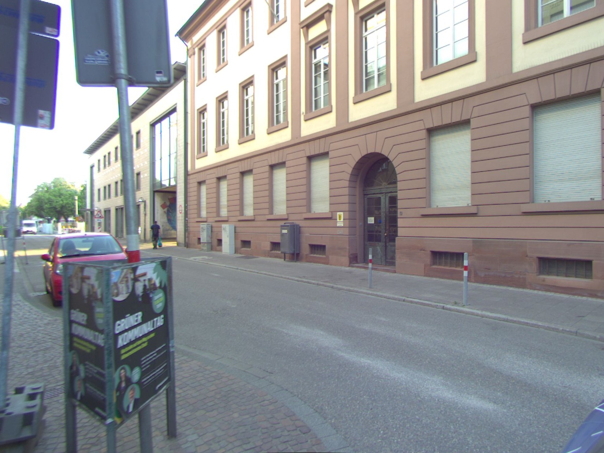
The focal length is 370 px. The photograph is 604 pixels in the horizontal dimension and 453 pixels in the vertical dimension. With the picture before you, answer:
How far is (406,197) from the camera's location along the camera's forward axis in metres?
11.1

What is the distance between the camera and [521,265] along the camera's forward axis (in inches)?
338

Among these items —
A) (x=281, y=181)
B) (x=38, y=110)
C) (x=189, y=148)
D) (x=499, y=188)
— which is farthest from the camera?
(x=189, y=148)

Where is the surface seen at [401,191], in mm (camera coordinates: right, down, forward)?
(3002, -1007, 11221)

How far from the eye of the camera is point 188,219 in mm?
24410

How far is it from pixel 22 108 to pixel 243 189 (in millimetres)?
16659

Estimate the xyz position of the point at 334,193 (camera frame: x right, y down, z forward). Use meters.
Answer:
(1.17, -1.14, 13.56)

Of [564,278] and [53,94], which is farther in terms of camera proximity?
[564,278]

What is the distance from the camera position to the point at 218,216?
20798mm

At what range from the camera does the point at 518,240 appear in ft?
28.3

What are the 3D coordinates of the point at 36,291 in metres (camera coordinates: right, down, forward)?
(-6.85, 1.61, 9.76)

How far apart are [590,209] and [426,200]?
3834 mm

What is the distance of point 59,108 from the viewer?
270 centimetres

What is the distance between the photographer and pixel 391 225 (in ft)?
48.1

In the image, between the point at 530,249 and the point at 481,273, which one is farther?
the point at 481,273

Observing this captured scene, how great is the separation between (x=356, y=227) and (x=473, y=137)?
4935mm

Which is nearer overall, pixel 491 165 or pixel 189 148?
pixel 491 165

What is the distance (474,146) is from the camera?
30.7 ft

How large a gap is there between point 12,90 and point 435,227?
968 cm

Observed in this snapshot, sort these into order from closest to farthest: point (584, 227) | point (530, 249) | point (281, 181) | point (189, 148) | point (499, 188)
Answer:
point (584, 227) → point (530, 249) → point (499, 188) → point (281, 181) → point (189, 148)

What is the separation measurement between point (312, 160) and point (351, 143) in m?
2.37

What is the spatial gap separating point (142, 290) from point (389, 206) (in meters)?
9.42

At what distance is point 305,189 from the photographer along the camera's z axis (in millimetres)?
14831
